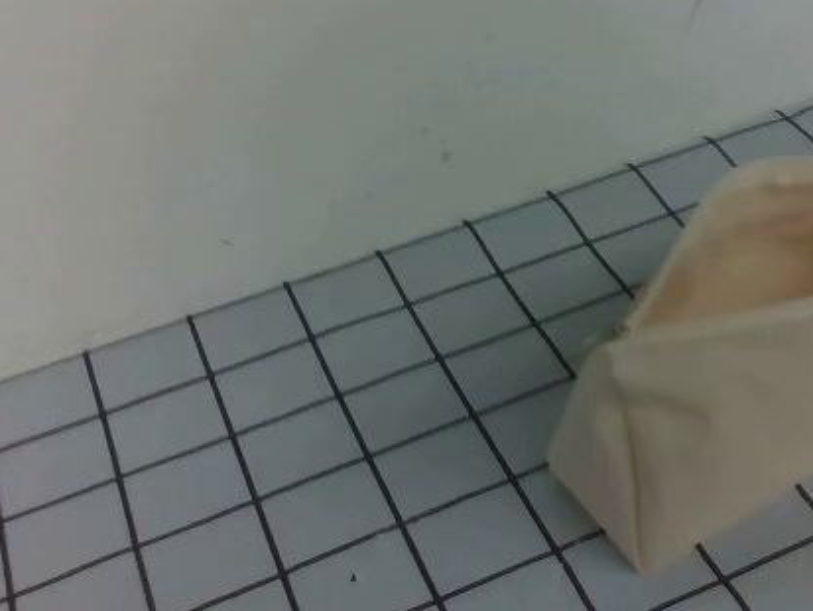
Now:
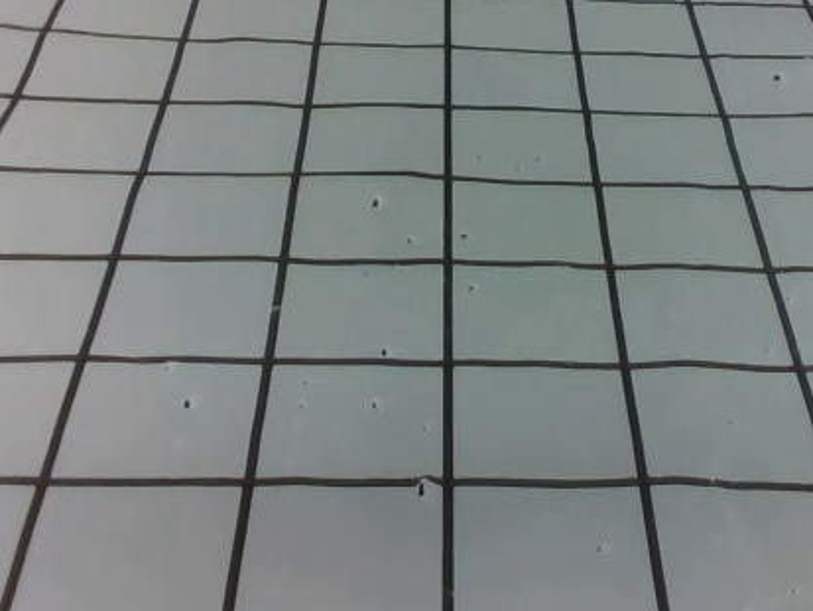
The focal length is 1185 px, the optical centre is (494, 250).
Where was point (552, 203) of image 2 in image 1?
out of view
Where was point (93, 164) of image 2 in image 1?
out of view
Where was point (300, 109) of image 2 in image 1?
out of view
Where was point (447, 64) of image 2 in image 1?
out of view
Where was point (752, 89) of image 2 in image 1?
[334, 605]
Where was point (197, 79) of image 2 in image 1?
out of view
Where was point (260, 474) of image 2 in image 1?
out of view
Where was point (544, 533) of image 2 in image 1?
out of view
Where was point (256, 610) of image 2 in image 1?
out of view
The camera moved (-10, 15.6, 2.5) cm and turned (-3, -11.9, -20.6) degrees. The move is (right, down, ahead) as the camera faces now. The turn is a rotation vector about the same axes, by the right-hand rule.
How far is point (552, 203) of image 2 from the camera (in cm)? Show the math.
In image 1: out of view, so can't triangulate
Depth by eye: about 37.9 cm
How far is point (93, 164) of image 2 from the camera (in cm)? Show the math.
In image 1: out of view, so can't triangulate
Depth by eye: about 38.2 cm
